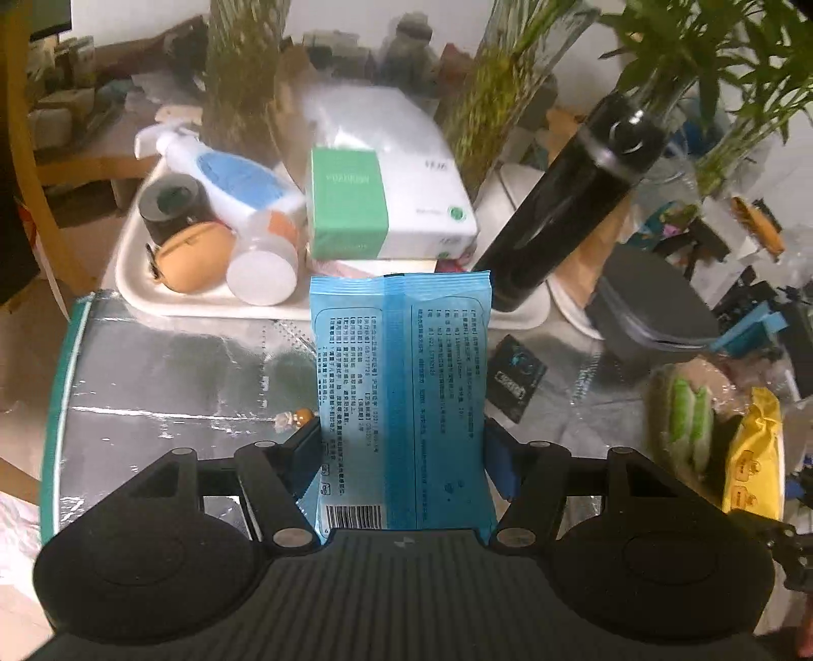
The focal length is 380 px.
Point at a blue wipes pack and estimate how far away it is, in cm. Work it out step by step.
Position in the image: (402, 368)
Edge pixels: (319, 410), (483, 405)
Size in pixels = √((483 − 319)² + (410 − 405)²) = 164 px
True size ≈ 6.1 cm
Depth = focal length × true size ÷ size in pixels = 380 × 6.1 ÷ 164 = 14.1 cm
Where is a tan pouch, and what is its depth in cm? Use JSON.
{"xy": [193, 260], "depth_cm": 25.2}
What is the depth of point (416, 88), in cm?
56.2
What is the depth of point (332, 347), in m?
0.140
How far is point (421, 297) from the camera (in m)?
0.148
